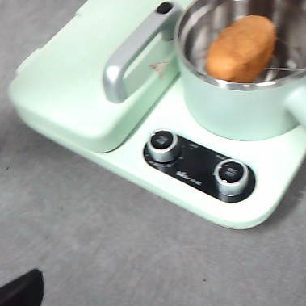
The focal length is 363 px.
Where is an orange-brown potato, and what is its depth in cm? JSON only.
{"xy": [241, 47], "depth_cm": 35.4}
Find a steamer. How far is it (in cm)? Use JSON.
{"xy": [253, 106], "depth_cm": 35.0}
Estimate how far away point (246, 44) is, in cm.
35.5
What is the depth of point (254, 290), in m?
0.38
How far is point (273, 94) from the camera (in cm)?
33.8
